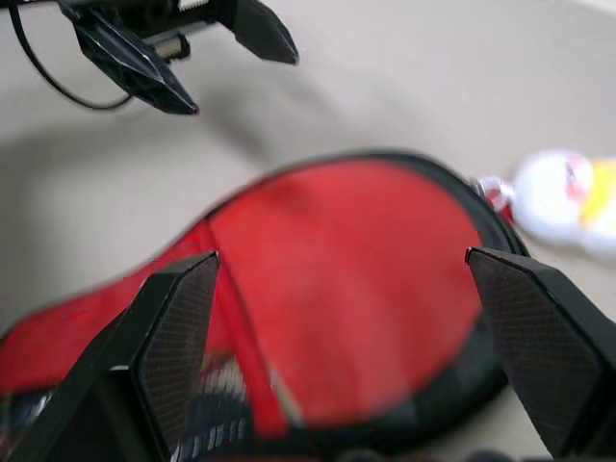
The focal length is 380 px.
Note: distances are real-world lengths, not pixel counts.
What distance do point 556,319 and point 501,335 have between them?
0.073ft

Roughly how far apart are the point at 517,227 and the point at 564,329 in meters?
0.203

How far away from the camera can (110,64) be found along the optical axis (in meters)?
0.176

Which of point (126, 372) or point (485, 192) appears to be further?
point (485, 192)

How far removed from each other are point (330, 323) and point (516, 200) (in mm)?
147

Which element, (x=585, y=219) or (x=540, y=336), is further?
(x=585, y=219)

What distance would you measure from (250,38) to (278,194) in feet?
0.320

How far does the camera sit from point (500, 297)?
88 mm

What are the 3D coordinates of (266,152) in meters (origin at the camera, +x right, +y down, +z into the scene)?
(-0.029, -0.063, 0.305)

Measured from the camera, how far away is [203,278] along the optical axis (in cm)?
9.2

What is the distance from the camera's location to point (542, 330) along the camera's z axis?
0.071 meters

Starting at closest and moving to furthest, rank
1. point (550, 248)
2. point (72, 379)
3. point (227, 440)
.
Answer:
point (72, 379) → point (227, 440) → point (550, 248)

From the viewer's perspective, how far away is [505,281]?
3.36 inches

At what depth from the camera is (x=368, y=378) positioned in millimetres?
183

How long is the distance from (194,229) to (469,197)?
177mm

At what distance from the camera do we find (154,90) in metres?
0.174

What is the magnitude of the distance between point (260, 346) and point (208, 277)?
10.9 cm

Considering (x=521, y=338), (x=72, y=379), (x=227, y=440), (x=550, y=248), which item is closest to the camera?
(x=72, y=379)

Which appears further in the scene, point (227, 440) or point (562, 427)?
point (227, 440)

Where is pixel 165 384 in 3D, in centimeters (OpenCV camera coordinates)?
(-2.4, 2.7, 6.6)

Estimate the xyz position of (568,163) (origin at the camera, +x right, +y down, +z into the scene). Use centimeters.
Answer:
(15.8, -4.0, 22.2)

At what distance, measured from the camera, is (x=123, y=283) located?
216 millimetres

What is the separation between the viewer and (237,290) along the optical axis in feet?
0.694
